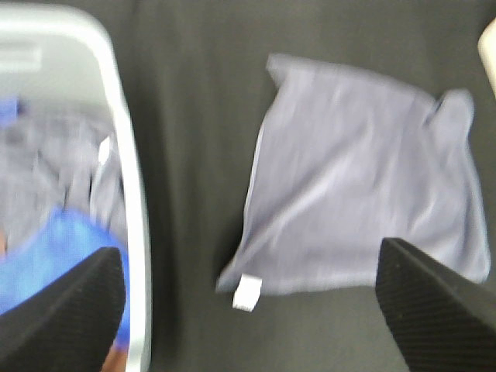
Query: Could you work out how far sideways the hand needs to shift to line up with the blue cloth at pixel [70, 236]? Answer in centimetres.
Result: 17.7 cm left
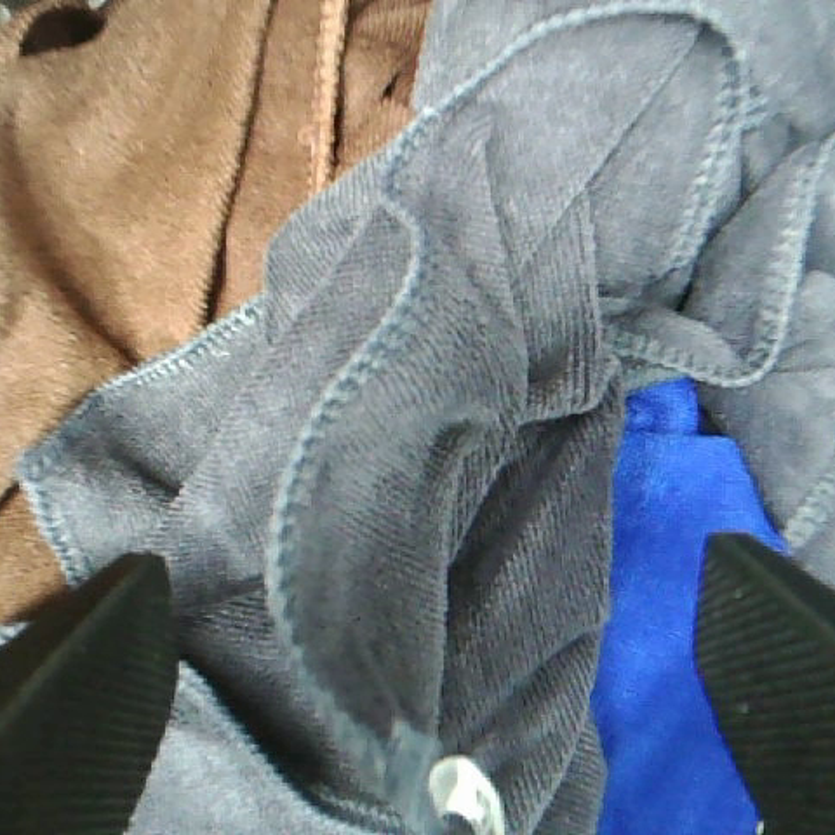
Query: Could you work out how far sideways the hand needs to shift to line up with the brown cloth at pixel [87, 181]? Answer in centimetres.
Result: 6.8 cm left
